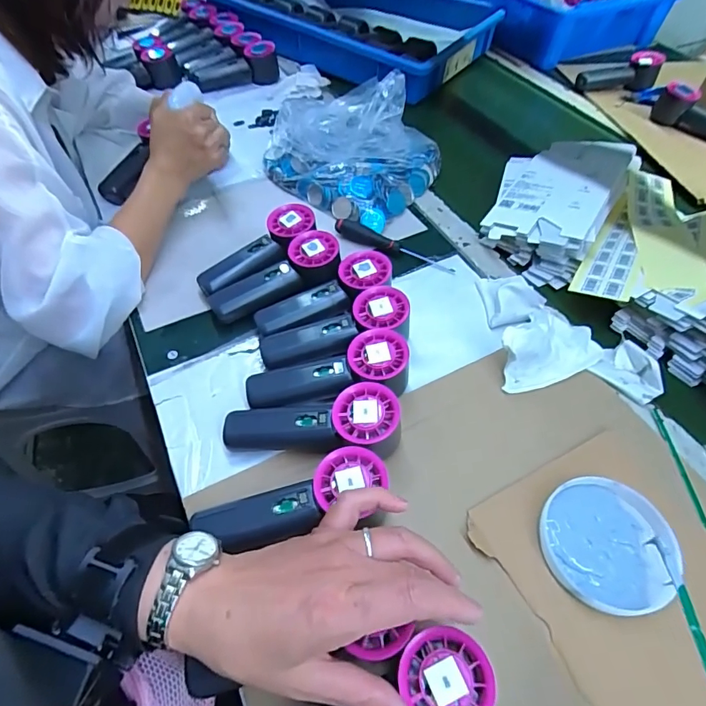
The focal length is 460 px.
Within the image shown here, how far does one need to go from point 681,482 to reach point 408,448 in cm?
24.1

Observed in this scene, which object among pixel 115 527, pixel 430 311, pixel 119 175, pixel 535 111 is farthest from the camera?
pixel 535 111

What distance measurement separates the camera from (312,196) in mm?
643

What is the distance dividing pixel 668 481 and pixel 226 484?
0.389 m

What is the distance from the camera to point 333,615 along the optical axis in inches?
9.44

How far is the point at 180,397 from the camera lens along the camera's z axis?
0.458 meters

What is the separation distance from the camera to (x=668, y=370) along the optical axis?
1.638 feet

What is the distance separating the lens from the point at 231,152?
0.746 m

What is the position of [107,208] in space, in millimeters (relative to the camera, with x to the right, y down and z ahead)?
(-353, -208, 659)

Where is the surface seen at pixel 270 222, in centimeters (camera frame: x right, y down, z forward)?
(-9.8, -15.5, 54.3)

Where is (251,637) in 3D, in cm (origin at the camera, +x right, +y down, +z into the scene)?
(-5.5, 15.4, 24.7)

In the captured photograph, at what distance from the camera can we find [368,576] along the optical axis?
260 mm

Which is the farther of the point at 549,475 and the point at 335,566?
the point at 549,475

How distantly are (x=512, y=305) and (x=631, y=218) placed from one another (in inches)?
10.16

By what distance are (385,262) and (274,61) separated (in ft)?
2.022

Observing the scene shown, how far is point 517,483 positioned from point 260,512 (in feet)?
0.722

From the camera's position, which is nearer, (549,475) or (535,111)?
(549,475)

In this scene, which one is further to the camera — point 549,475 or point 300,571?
point 549,475

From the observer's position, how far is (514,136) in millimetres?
925

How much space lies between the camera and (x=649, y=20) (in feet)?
3.368

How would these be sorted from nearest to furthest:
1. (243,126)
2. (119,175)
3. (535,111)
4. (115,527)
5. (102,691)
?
(102,691) → (115,527) → (119,175) → (243,126) → (535,111)

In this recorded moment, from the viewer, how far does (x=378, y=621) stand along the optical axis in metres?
0.243

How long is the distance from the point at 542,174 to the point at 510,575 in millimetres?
531
